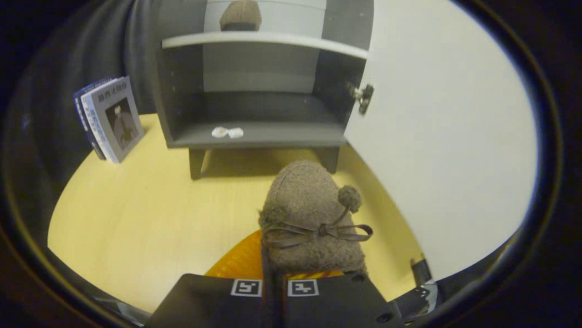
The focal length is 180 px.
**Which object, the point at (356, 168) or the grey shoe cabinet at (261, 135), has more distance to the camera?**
the point at (356, 168)

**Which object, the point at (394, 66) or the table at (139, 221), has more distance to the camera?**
the table at (139, 221)

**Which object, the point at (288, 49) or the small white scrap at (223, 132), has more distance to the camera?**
the point at (288, 49)

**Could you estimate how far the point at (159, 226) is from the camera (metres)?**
0.258 metres

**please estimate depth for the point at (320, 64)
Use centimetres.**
45.7 centimetres

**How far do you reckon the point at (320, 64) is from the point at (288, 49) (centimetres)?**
10.7 centimetres

